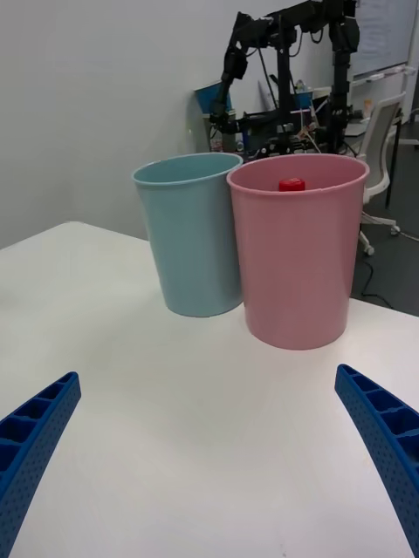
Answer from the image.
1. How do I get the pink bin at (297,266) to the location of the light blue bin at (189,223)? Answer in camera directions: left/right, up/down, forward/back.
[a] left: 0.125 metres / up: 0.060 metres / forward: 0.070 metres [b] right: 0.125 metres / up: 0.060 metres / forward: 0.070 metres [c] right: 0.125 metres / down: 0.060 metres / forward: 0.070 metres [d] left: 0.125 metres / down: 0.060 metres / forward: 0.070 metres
a
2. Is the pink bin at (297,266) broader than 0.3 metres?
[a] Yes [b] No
b
